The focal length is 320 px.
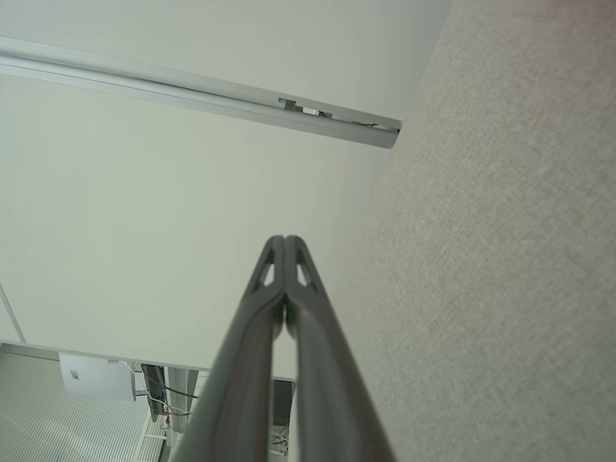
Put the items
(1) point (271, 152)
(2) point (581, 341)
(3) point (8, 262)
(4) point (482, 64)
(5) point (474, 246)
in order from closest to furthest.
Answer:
(2) point (581, 341) < (5) point (474, 246) < (4) point (482, 64) < (1) point (271, 152) < (3) point (8, 262)

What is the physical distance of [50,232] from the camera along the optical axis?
78.8 cm

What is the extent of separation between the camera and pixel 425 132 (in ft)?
1.00

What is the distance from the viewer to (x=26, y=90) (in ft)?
1.89

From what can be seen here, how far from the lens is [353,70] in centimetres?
59.6

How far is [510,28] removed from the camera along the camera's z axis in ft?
0.68

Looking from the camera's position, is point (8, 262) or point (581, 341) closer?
point (581, 341)

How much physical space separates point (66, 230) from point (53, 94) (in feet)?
1.19

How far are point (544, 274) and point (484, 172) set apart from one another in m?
0.08

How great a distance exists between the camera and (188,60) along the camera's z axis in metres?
0.57

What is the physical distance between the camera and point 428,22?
553mm

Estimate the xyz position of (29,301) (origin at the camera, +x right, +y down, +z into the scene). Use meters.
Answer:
(-0.899, 0.228, 0.942)

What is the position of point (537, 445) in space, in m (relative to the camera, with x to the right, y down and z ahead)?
(0.108, 0.101, 0.149)

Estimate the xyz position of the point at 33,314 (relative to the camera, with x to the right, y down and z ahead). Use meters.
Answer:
(-0.924, 0.283, 0.984)

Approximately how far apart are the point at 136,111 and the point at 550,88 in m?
0.68

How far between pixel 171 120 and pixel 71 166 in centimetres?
27.7

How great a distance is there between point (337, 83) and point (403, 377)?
0.54m

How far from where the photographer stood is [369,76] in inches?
23.77

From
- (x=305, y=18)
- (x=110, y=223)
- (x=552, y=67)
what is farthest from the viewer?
(x=110, y=223)

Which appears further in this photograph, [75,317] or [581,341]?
[75,317]

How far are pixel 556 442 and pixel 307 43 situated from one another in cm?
61.6

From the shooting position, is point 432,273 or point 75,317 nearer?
point 432,273

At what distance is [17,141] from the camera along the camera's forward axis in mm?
636
